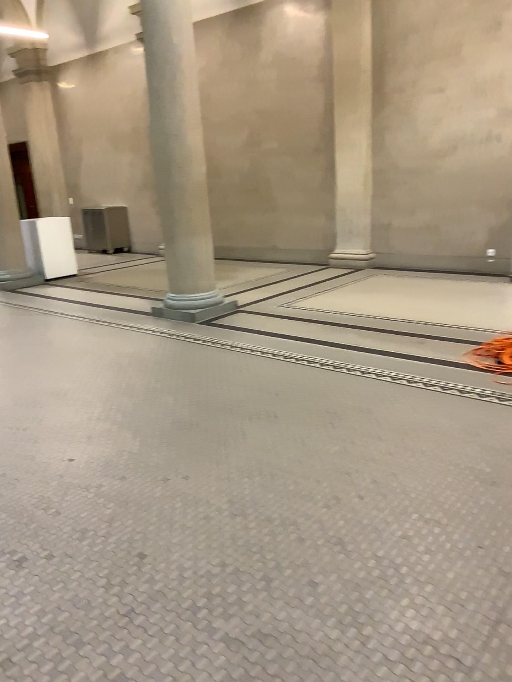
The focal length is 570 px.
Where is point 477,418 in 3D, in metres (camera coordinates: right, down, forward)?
(1.36, 0.52, 3.46)

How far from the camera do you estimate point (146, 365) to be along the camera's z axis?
4789mm

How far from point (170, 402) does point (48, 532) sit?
1524mm

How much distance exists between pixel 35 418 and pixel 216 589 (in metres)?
2.19

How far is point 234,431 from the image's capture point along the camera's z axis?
3.46 meters

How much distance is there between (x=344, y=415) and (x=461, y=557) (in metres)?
1.44

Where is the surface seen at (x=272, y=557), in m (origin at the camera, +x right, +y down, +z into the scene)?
(0.07, 0.91, 2.30)

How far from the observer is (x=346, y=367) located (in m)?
4.47

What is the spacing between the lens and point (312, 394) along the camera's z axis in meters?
3.99

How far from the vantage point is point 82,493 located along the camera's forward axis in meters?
2.85

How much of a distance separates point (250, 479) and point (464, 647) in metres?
1.30

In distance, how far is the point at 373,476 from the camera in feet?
9.39

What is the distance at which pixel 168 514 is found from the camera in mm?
2629

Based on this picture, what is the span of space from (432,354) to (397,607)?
9.45ft

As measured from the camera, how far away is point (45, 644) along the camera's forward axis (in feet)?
6.30

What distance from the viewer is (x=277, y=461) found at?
10.1ft

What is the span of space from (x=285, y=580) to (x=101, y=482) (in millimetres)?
1210

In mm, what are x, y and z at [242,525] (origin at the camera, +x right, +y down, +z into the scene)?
(-54, 852, 2523)

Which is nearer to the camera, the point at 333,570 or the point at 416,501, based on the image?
the point at 333,570
